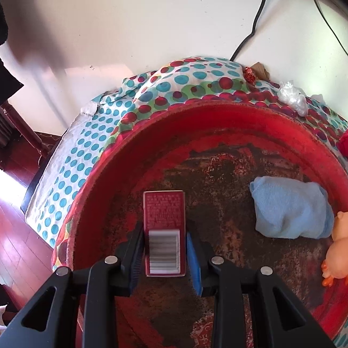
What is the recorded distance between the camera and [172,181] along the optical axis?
174mm

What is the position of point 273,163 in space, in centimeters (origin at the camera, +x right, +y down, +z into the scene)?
(12.5, -1.5, 18.0)

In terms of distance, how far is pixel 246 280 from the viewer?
0.063 m

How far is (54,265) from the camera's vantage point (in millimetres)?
128

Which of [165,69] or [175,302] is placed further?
[165,69]

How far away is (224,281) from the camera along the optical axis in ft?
0.194

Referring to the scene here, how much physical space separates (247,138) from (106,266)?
0.685ft

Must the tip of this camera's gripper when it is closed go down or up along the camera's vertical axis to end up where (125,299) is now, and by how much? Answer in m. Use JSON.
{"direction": "down", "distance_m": 0.070}

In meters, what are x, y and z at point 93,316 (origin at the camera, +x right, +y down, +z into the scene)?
(-0.028, 0.050, 0.036)

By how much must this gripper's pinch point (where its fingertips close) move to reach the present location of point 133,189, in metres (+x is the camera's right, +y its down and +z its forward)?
(-0.035, -0.027, 0.042)

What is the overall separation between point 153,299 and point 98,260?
0.063 meters

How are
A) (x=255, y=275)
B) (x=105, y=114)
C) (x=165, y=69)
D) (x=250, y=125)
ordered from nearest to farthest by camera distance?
(x=255, y=275) → (x=250, y=125) → (x=165, y=69) → (x=105, y=114)

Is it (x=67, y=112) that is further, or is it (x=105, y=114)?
(x=67, y=112)

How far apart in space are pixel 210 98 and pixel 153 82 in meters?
0.125

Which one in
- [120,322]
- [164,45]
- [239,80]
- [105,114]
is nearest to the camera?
[120,322]

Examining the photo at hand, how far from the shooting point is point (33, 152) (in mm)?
1102

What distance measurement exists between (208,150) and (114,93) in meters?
0.431

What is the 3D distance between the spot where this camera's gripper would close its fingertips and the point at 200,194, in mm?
55

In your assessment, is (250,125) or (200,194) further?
(250,125)

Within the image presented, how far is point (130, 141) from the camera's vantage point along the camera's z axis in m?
0.158

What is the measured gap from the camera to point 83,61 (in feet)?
1.371

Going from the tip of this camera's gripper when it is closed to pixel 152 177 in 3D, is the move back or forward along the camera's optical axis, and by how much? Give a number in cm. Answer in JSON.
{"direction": "forward", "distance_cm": 4.9}

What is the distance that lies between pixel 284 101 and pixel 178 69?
21.2cm

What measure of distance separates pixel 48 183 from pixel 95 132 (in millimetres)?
209

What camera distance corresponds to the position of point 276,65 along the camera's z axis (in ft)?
0.862

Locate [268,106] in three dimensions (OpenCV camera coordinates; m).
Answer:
(0.168, -0.122, 0.241)

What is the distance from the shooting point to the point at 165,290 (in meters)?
0.118
